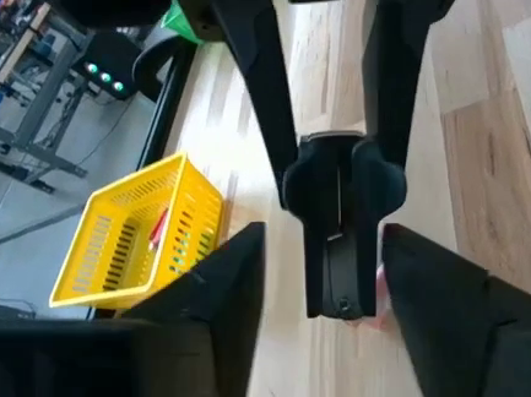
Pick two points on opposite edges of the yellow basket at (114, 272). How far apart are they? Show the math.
True span: about 16.8 cm
Opposite edges: (55, 284), (214, 189)
Span in pixels = sqrt((214 - 55)^2 + (284 - 189)^2) = 185 px
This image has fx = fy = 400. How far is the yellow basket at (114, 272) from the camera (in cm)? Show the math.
Depth = focal length * true span / span in pixels = 400 * 16.8 / 185 = 36.3 cm
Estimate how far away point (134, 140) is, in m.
2.944
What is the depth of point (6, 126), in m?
3.168
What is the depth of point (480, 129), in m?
0.226
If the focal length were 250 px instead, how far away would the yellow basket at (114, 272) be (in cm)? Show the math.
Depth = focal length * true span / span in pixels = 250 * 16.8 / 185 = 22.7 cm
